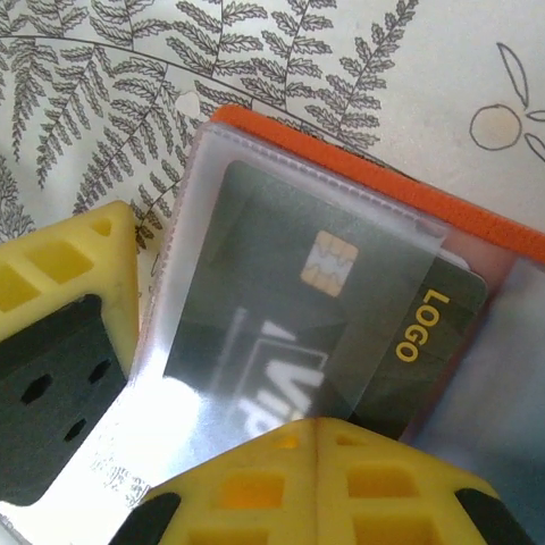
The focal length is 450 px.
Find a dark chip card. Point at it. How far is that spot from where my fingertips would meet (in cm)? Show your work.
Where the fingertips would meet: at (316, 441), depth ≈ 9.3 cm
Dark chip card: at (305, 298), depth ≈ 9.3 cm
Ahead = object depth - fingertip depth = 9.3 - 9.3 = 0.0 cm
Right of the fingertips ≈ -0.2 cm
Down from the fingertips ≈ -3.0 cm
Distance = sqrt(ahead^2 + right^2 + down^2) = sqrt(0.0^2 + (-0.2)^2 + (-3.0)^2) = 3.0 cm
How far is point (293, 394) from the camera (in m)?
0.099
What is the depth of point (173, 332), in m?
0.111
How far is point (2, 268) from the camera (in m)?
0.081
